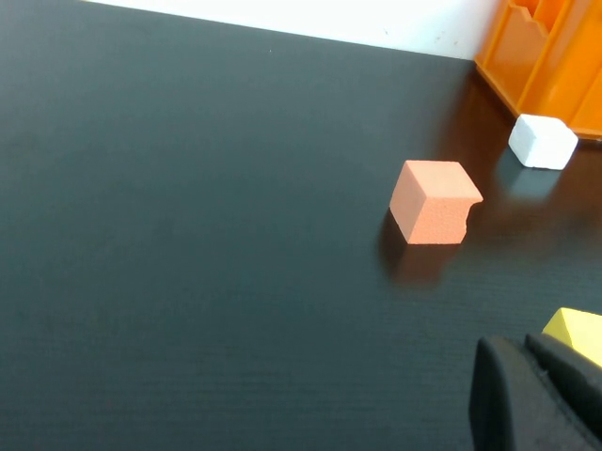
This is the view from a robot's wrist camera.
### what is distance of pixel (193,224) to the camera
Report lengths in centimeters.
32 cm

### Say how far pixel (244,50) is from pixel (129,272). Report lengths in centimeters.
30 cm

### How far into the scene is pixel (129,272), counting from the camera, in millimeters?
285 mm

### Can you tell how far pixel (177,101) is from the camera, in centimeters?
42 cm

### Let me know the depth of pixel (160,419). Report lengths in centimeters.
23 cm

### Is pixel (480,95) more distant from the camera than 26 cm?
yes

